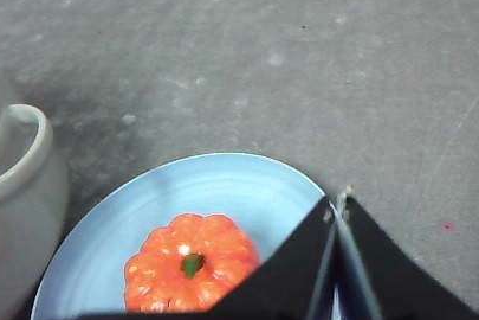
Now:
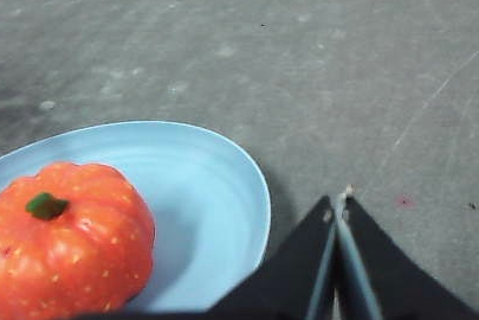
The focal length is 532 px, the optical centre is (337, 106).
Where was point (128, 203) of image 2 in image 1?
[245, 251]
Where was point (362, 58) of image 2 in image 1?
[400, 71]
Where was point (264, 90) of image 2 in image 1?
[317, 106]
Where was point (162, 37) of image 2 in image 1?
[214, 40]
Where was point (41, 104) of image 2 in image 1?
[123, 118]
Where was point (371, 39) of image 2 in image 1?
[406, 48]
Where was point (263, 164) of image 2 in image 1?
[327, 188]
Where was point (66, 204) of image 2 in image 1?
[203, 258]
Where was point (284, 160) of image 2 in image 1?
[344, 182]
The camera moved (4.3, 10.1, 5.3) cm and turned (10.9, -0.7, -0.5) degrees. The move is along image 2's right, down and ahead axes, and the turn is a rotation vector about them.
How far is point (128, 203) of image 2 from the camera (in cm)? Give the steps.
Same point in image 1: (245, 251)
Lens distortion: small
Without the rotation = (245, 251) rotated by (-10.9, 0.7, 0.5) degrees = (243, 366)
Shift in y = 366 - 203 = 163 px
Pixels from centre = 366 - 106 = 260 px
Depth = (focal length × move down - pixels from centre × move ahead) / shift = (532 × 10.1 - 260 × 5.3) / 163 = (5373.2 - 1378) / 163 = 3995.2 / 163 = 24.5 cm
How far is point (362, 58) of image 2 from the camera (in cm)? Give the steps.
Same point in image 1: (400, 71)
Lens distortion: small
Without the rotation = (400, 71) rotated by (-10.9, 0.7, 0.5) degrees = (407, 173)
Shift in y = 173 - 58 = 115 px
Pixels from centre = 173 - 106 = 67 px
Depth = (focal length × move down - pixels from centre × move ahead) / shift = (532 × 10.1 - 67 × 5.3) / 115 = (5373.2 - 355.1) / 115 = 5018.1 / 115 = 43.6 cm
